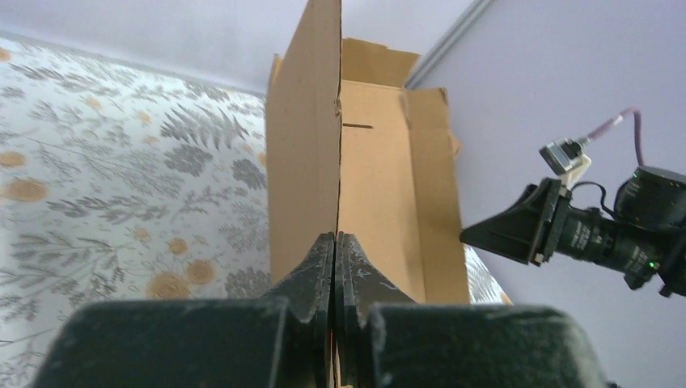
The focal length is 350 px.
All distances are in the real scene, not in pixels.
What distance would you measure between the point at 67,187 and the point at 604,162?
35.74 inches

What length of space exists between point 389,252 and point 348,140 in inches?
5.67

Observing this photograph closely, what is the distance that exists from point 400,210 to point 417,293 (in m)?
0.102

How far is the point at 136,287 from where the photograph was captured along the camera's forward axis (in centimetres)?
33.0

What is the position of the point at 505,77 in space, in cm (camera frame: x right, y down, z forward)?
(38.7, -29.1, 83.2)

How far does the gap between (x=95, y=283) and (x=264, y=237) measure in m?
0.201

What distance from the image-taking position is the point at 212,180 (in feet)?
1.568

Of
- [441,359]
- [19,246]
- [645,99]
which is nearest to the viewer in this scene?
[441,359]

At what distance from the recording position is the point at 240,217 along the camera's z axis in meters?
0.467

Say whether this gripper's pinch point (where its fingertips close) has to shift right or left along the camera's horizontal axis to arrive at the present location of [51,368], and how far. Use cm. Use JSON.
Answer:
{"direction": "left", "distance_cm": 2.3}

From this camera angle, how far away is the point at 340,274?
0.314ft

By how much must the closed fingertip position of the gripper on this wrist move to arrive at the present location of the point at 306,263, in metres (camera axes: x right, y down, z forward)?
(-0.009, 0.001, -0.045)

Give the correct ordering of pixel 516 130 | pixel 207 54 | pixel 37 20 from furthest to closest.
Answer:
pixel 516 130, pixel 207 54, pixel 37 20

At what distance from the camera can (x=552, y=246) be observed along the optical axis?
380 millimetres

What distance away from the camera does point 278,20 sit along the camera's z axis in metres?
0.620

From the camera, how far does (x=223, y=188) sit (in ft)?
1.581

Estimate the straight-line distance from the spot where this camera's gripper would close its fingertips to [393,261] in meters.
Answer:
0.267

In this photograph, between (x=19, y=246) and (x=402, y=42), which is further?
(x=402, y=42)

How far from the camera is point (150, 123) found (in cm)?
47.4

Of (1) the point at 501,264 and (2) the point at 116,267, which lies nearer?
(2) the point at 116,267

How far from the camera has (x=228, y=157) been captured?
1.735 feet

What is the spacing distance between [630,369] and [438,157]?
652mm

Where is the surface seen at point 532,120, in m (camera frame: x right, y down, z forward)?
(0.436, -0.180, 0.800)

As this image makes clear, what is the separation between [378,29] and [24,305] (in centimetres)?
74.0

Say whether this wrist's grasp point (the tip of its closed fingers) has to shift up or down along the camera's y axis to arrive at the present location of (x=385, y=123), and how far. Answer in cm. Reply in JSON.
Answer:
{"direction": "up", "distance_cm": 12.0}

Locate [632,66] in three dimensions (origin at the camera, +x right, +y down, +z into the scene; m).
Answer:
(0.572, -0.261, 0.685)

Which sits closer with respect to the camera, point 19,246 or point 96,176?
point 19,246
